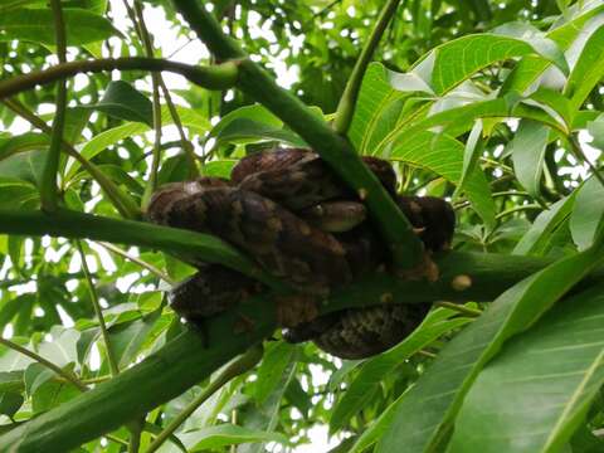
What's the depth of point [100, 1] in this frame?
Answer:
About 114.3 centimeters from the camera.
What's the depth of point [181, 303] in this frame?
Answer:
About 97.3 centimeters from the camera.
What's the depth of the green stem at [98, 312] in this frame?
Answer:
About 108.2 centimeters from the camera.
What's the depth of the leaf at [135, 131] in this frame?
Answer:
About 122.6 centimeters from the camera.
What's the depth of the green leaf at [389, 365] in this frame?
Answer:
About 125.1 centimeters from the camera.
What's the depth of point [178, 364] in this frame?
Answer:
About 94.4 centimeters from the camera.
